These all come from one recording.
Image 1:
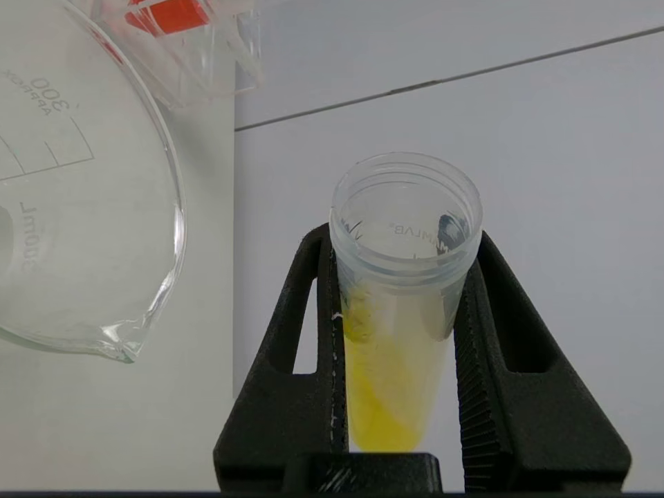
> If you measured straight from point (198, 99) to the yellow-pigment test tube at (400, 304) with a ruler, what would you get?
294 millimeters
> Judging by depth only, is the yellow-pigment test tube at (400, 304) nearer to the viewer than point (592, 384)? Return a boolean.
true
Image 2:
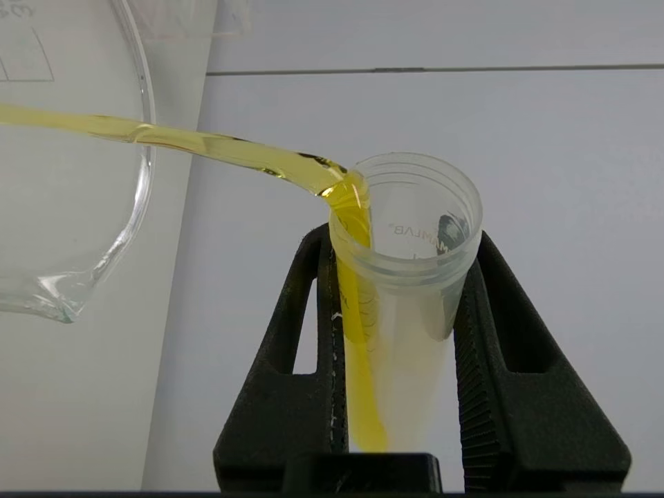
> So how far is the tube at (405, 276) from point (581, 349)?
297 millimeters
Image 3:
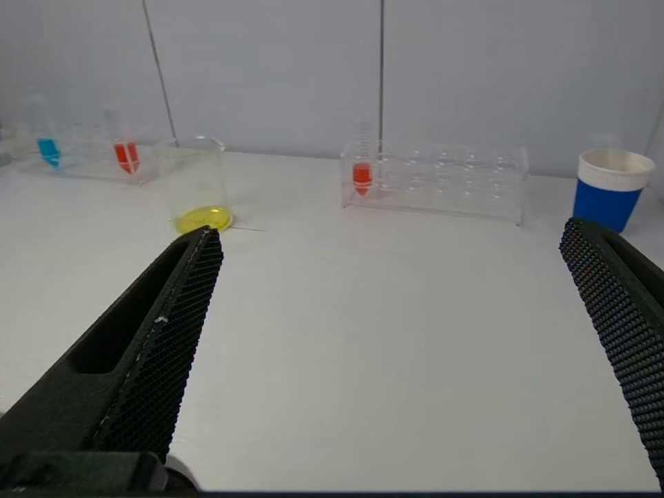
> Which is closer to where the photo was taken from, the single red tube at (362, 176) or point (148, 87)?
the single red tube at (362, 176)
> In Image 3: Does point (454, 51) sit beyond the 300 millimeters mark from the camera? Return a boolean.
true
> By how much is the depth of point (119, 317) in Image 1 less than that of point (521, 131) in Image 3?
572 millimeters
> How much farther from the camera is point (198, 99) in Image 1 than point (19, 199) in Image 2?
129 millimeters
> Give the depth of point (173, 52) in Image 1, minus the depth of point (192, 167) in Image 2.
-100 millimeters
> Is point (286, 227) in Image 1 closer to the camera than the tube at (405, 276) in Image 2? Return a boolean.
false
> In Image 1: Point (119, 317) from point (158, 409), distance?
182 millimeters
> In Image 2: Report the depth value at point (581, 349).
317 millimeters
